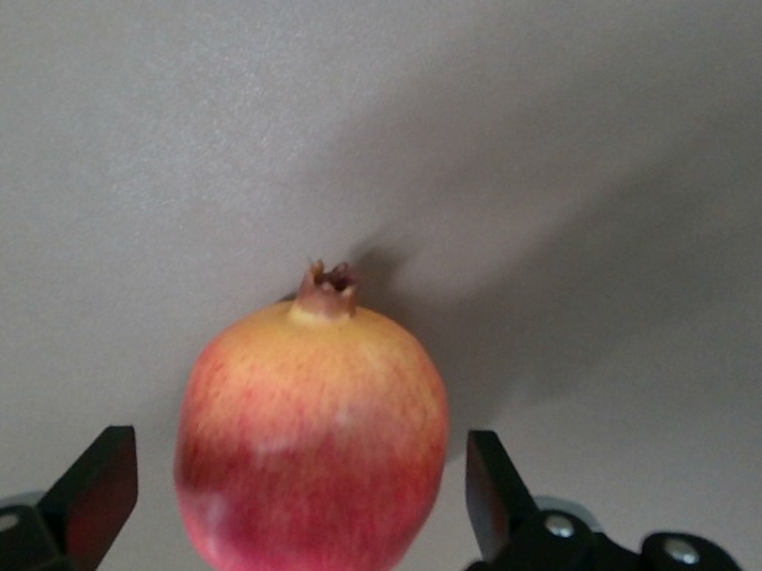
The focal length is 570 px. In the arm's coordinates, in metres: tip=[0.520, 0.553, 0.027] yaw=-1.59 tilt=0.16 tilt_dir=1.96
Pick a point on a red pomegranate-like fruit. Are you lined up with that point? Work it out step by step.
Red pomegranate-like fruit: at (311, 453)
Where the gripper would land: (306, 441)
Gap right in the image ≈ 0.009 m
Gap up in the image ≈ 0.018 m (as if seen from straight overhead; perspective puts the point's pixel below the landing spot)
Image right, in the arm's axes = (cos(yaw), sin(yaw)) = (cos(-1.59), sin(-1.59)) = (-0.019, -1.000)
Image up, in the arm's axes = (-sin(yaw), cos(yaw)) = (1.000, -0.019)
Move = gap right * image right + gap up * image up = 0.009 * (-0.019, -1.000) + 0.018 * (1.000, -0.019) = (0.018, -0.009) m
Target = tip + move = (0.520, 0.553) + (0.018, -0.009) = (0.538, 0.544) m
Length of the move = sqrt(0.018^2 + (-0.009)^2) = 0.02012 m
Lined up (within 0.02 m)? 0.02012 >= 0.02, so no
